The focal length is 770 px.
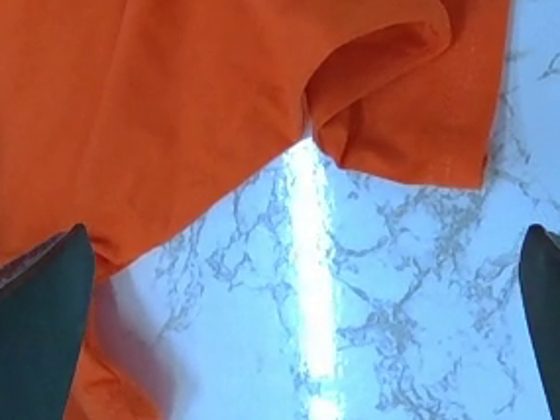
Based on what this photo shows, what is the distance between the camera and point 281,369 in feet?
1.06

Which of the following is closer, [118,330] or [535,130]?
[535,130]

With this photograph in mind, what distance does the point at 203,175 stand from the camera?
319 millimetres

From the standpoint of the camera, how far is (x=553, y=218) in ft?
0.89

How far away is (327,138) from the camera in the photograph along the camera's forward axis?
28.1 centimetres

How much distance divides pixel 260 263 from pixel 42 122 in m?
0.12

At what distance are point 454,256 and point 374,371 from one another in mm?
58

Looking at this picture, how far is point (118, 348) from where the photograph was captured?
35.1cm

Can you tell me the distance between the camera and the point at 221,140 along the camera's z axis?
31.3cm

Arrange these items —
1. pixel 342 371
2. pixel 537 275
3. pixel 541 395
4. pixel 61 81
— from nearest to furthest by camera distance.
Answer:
pixel 537 275, pixel 541 395, pixel 342 371, pixel 61 81

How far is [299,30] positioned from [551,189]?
106 mm

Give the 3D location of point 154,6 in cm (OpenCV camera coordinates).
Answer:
(-5.1, -8.3, 30.9)

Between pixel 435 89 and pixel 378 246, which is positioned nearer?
pixel 435 89

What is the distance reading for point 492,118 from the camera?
10.51 inches

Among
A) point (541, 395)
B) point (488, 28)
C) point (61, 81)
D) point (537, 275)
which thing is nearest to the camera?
point (537, 275)

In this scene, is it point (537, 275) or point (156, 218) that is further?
point (156, 218)

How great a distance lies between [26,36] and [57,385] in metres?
0.24

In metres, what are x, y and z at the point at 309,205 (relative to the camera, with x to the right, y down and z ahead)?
(0.012, -0.002, 0.305)

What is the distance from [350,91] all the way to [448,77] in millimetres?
36

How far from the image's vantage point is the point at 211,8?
30.4 cm

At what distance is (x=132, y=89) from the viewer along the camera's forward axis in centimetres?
32.2

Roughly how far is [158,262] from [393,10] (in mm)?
153

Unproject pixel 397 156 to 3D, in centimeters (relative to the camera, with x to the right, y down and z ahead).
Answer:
(4.4, -2.0, 28.3)
